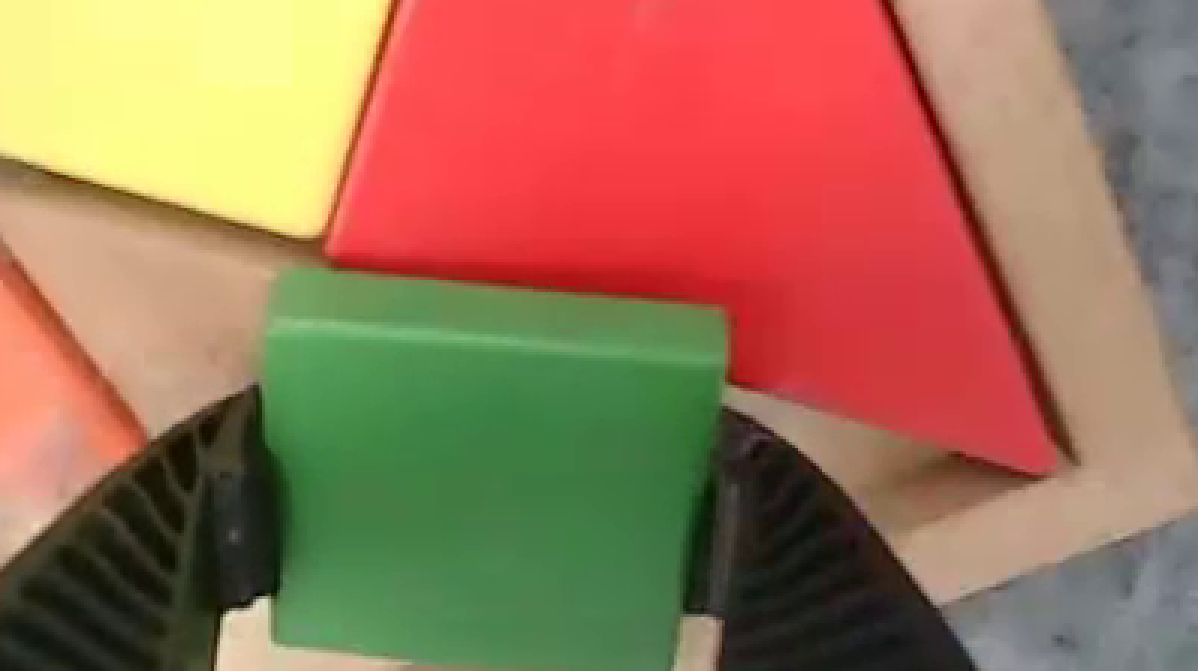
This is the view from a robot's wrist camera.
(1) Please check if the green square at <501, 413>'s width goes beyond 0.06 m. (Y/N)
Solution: N
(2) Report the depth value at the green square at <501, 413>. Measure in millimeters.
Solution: About 110 mm from the camera.
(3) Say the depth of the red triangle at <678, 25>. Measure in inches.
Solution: Close to 4.2 in.
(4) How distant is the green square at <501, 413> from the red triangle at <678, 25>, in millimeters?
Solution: Estimated: 34 mm.
